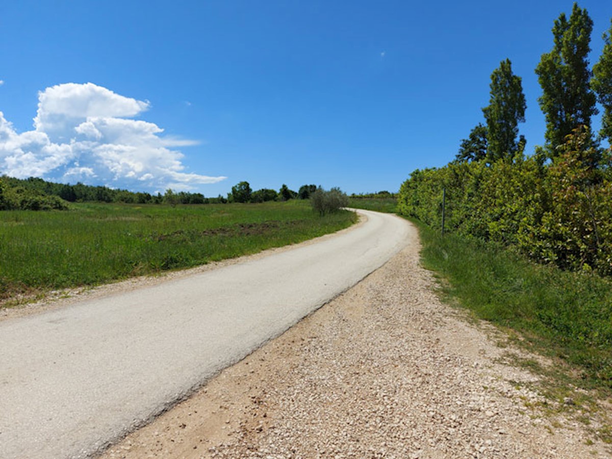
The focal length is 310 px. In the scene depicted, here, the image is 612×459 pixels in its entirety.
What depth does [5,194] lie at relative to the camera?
3959 centimetres

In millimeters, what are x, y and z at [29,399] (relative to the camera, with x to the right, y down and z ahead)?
(-2823, 1733, 3191)

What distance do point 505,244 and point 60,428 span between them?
12796 mm

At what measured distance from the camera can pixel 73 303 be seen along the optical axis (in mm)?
6355

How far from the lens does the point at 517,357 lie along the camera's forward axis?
14.1ft

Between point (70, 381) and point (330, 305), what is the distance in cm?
446

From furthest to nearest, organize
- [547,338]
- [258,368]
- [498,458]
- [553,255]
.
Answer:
[553,255] > [547,338] > [258,368] > [498,458]

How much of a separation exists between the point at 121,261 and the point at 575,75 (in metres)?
22.2

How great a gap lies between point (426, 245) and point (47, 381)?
14.4 meters

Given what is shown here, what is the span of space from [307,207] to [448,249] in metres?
38.6

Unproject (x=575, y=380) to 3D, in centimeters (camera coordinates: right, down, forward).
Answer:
(322, 180, 373)

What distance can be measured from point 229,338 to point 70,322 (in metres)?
2.85

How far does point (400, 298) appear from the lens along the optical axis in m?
7.18

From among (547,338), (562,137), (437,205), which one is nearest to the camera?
(547,338)

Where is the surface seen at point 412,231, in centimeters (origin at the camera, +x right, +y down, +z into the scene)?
(733, 16, 2152)

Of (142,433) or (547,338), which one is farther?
(547,338)

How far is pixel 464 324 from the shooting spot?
5652 mm

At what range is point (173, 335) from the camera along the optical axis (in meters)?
4.88

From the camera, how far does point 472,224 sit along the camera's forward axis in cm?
1412

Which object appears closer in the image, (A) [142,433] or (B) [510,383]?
(A) [142,433]

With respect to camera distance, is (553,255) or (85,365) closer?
(85,365)

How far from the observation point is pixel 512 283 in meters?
7.16

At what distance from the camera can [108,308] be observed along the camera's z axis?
237 inches
